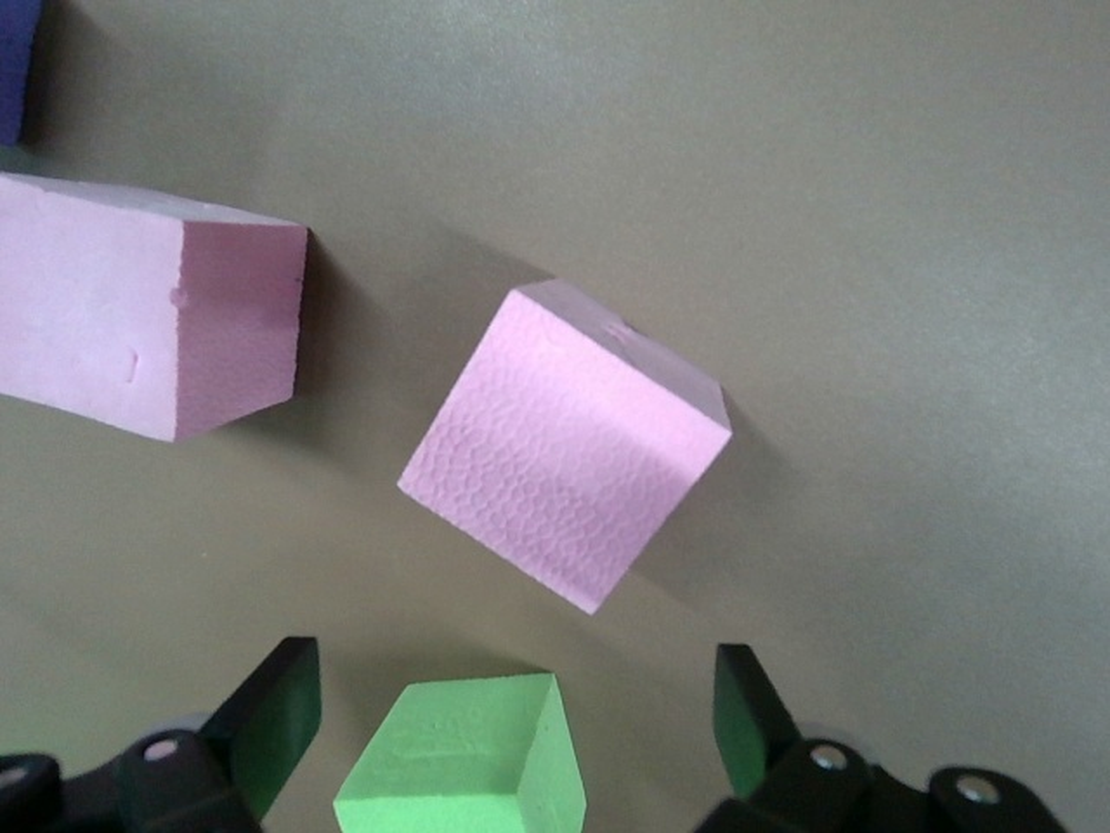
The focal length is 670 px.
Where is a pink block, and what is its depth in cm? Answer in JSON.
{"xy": [573, 434], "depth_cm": 15.8}
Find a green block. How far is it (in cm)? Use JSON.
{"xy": [463, 755], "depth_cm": 21.5}
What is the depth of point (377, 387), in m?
0.231
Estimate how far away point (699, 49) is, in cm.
18.6
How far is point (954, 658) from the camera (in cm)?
21.9
